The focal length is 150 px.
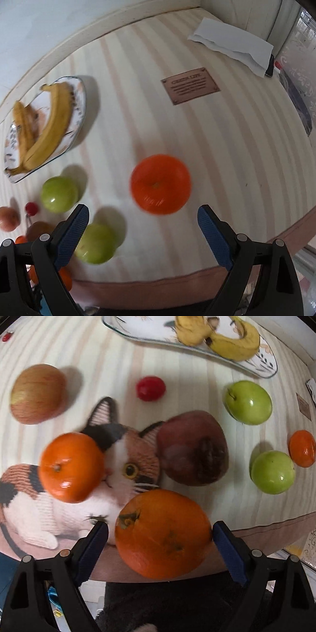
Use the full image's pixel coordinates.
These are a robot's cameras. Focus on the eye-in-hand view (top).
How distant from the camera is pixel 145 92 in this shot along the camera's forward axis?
0.20 metres

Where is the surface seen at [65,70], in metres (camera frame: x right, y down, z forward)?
(-0.198, -0.202, 0.246)

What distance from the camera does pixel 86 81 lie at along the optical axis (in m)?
0.23

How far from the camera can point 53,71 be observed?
0.26 meters

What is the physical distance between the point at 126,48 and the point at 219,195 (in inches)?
11.36

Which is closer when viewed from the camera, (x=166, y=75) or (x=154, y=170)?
(x=154, y=170)

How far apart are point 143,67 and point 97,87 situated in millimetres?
83

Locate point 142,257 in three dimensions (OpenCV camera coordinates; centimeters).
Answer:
(-1.8, 13.6, 17.3)

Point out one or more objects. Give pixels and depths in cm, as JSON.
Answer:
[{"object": "plate", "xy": [77, 107], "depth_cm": 20.8}, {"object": "green apple", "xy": [95, 243], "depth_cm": 13.7}, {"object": "brown label", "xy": [190, 84], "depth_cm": 19.5}]

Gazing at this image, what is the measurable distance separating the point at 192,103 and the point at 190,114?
0.054ft

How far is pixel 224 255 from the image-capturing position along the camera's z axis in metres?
0.06

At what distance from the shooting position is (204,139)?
18.3 cm

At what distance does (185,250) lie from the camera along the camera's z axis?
0.546ft

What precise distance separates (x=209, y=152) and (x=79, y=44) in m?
0.36

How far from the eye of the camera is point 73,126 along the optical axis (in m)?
0.20

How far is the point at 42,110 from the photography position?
0.23 m

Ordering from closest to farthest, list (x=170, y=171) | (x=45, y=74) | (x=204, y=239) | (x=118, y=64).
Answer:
(x=170, y=171), (x=204, y=239), (x=118, y=64), (x=45, y=74)

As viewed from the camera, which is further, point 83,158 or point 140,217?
point 83,158
